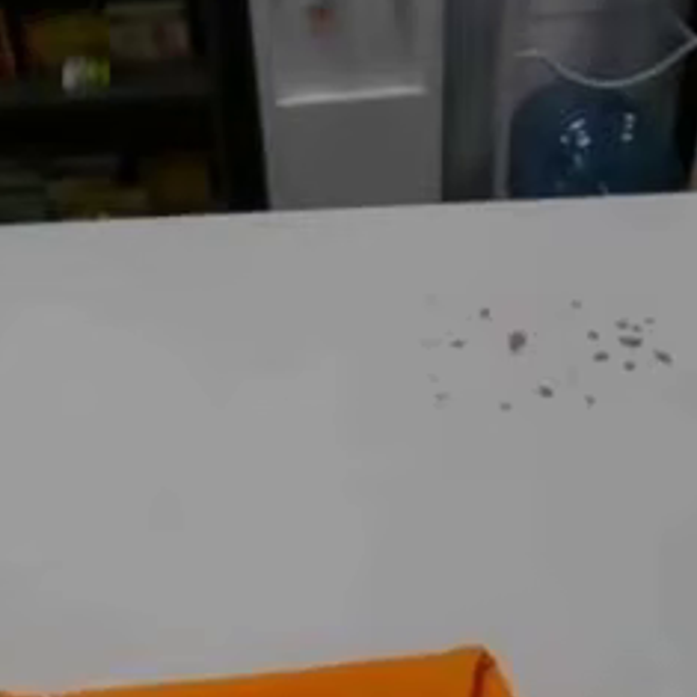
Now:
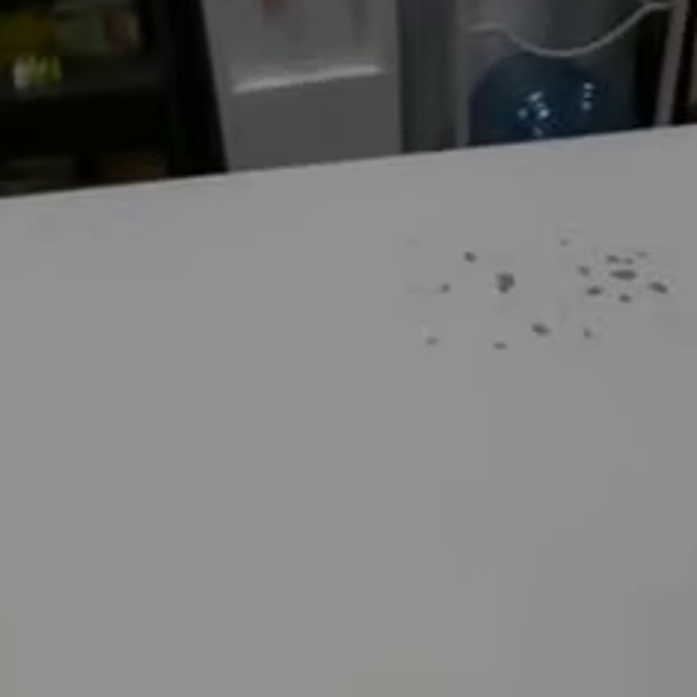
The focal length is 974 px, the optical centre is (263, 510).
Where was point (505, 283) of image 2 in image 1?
[517, 342]
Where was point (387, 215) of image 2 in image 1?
[409, 264]
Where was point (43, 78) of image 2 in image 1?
[91, 81]
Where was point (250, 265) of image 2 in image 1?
[275, 307]
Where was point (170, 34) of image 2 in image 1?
[218, 44]
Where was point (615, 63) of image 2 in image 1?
[658, 96]
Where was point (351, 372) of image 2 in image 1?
[362, 421]
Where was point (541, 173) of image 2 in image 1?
[561, 231]
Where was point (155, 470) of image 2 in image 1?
[171, 506]
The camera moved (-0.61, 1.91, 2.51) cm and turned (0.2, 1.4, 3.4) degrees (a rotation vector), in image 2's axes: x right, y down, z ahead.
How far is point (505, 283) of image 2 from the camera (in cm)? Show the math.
Match in image 1: (517, 342)
Lens distortion: small
With the camera's turn undone = (517, 342) rotated by (-0.2, -1.4, -3.4) degrees = (481, 333)
Parallax in y = 333 - 283 = 50 px
Pixels from centre = 333 - 510 = -177 px
Depth = (focal length * move down - pixels from centre * move ahead) / parallax = (974 * 1.91 - (-177) * 2.51) / 50 = (1860.34 - (-444.27)) / 50 = 2304.61 / 50 = 46.1 cm
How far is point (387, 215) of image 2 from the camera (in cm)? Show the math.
Match in image 1: (409, 264)
Lens distortion: small
With the camera's turn undone = (409, 264) rotated by (-0.2, -1.4, -3.4) degrees = (370, 261)
Parallax in y = 261 - 215 = 46 px
Pixels from centre = 261 - 510 = -249 px
Depth = (focal length * move down - pixels from centre * move ahead) / parallax = (974 * 1.91 - (-249) * 2.51) / 46 = (1860.34 - (-624.99)) / 46 = 2485.33 / 46 = 54.0 cm
